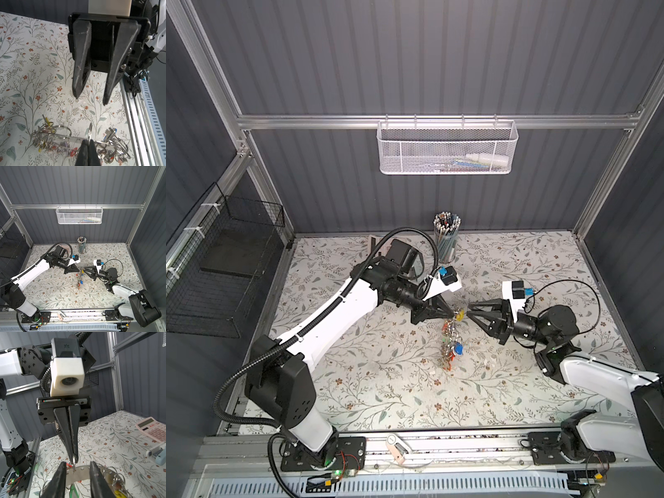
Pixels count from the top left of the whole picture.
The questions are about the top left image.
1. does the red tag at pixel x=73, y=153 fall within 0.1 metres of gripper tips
No
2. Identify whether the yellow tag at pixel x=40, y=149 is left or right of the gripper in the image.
Left
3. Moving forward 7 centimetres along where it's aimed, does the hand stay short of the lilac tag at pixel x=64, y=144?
Yes
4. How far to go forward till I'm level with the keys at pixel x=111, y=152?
About 12.6 centimetres
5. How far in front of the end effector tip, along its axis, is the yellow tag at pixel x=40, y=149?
About 11.2 centimetres
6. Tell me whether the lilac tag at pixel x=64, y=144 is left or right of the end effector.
Left
